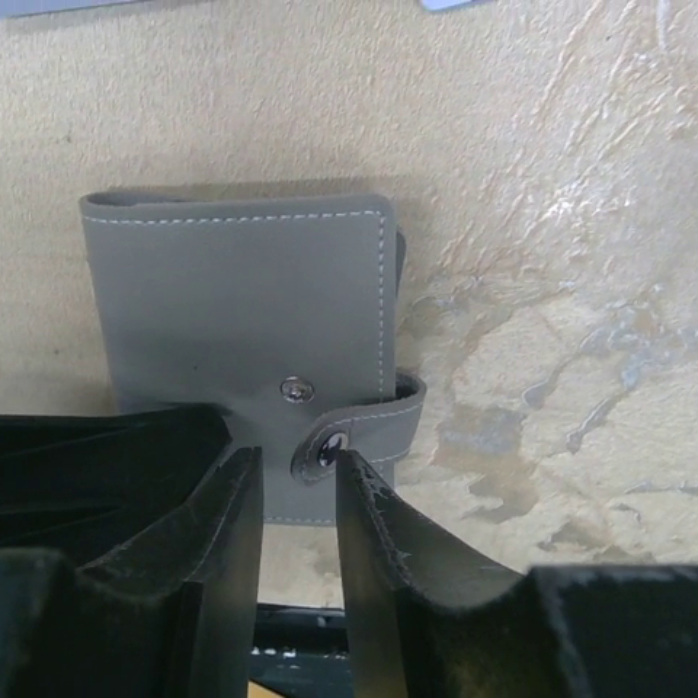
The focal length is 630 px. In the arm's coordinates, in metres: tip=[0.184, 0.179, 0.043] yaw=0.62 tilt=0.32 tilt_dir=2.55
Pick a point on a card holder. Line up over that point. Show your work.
Card holder: at (246, 287)
Going straight down, the gripper lands at: (310, 407)
Error right in the image: about -0.016 m
Error up in the image: about 0.035 m
Image right, in the arm's axes = (cos(yaw), sin(yaw)) = (cos(0.62), sin(0.62)) = (0.814, 0.581)
Image up, in the arm's axes = (-sin(yaw), cos(yaw)) = (-0.581, 0.814)
Move = error right * image right + error up * image up = -0.016 * (0.814, 0.581) + 0.035 * (-0.581, 0.814) = (-0.033, 0.019) m
Target = tip + move = (0.184, 0.179) + (-0.033, 0.019) = (0.151, 0.198) m
Distance to move = sqrt((-0.033)^2 + 0.019^2) = 0.038 m
Lined up to begin with (within 0.02 m)? 0.038 >= 0.02, so no
